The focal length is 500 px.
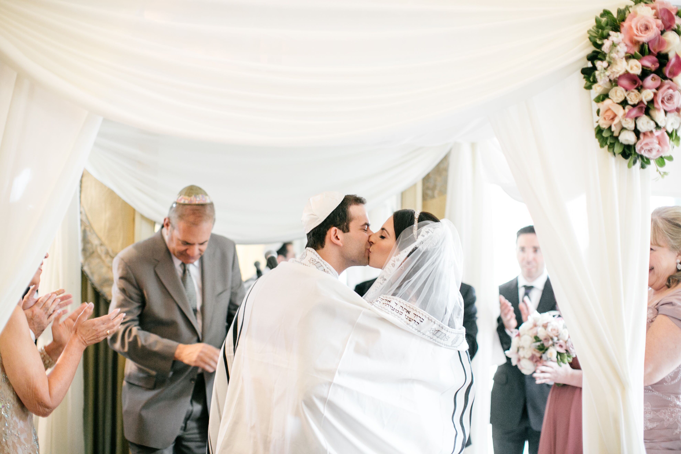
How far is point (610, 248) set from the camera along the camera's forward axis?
86.9 inches

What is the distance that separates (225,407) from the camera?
2.04 metres

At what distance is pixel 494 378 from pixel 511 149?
1729 mm

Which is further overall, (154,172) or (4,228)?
(154,172)

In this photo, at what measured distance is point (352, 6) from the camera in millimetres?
2027

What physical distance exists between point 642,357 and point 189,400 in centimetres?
237

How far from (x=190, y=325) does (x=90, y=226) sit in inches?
49.6

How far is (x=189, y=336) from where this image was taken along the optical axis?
2.99 metres

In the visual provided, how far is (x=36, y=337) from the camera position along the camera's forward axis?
2.26 meters

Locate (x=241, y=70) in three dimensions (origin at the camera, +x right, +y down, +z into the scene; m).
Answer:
(-0.39, -0.62, 1.97)

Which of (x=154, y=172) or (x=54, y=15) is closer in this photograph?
(x=54, y=15)

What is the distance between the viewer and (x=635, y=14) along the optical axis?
213 centimetres

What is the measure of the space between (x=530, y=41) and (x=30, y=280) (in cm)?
220

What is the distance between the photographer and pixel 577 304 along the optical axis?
2.16m

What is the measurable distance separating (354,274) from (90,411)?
7.45 ft

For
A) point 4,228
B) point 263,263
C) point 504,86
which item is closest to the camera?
point 4,228

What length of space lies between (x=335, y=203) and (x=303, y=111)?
0.52 metres

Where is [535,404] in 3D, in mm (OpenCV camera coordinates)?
(1211, 1106, 3111)

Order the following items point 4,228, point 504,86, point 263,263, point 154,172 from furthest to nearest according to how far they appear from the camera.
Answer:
point 263,263
point 154,172
point 504,86
point 4,228

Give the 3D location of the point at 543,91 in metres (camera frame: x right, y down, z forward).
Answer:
(0.92, -0.62, 2.27)

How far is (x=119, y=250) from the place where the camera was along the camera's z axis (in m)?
3.64

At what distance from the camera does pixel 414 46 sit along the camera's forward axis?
2.08 metres

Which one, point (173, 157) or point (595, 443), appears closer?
point (595, 443)
